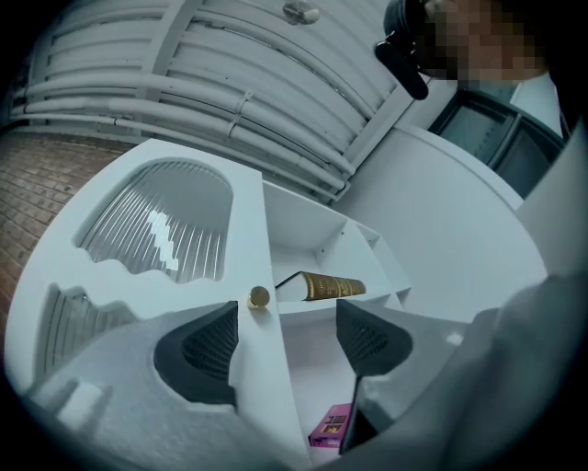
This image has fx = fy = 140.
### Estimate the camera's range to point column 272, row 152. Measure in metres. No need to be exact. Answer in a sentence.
In this image, the depth of point column 272, row 152 is roughly 0.83 metres.

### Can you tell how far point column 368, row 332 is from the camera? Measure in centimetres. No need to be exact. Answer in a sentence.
From the lens, point column 368, row 332 is about 5 centimetres away.

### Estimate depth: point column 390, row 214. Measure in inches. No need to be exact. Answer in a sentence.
The distance from the camera to point column 390, row 214 is 38 inches.

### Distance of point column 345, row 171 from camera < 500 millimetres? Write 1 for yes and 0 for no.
0

